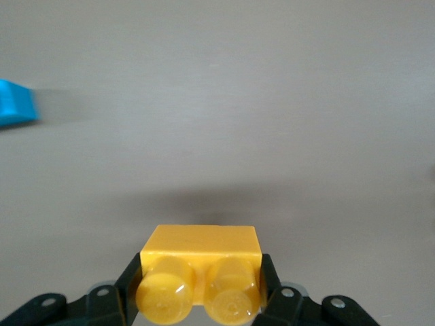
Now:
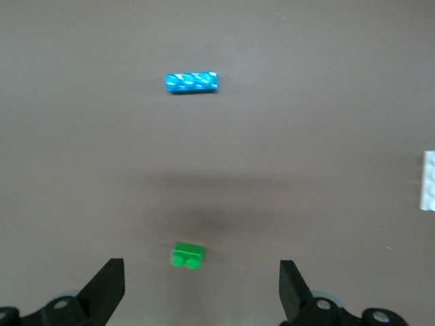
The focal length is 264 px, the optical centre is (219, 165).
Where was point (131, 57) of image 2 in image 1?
out of view
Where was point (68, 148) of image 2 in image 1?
out of view
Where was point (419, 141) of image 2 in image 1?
[421, 155]
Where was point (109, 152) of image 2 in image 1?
out of view
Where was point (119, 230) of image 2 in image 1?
out of view
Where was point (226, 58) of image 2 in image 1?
[46, 55]
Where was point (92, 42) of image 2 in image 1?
out of view
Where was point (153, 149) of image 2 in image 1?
out of view
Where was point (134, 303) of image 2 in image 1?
out of view
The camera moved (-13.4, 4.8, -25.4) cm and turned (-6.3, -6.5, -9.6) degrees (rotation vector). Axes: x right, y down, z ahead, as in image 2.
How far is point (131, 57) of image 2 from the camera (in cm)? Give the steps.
Same point in image 1: out of view, so can't triangulate
Depth by eye ≈ 52.2 cm
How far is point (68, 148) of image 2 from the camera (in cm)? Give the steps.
Same point in image 1: out of view, so can't triangulate
Depth by eye ≈ 56.3 cm
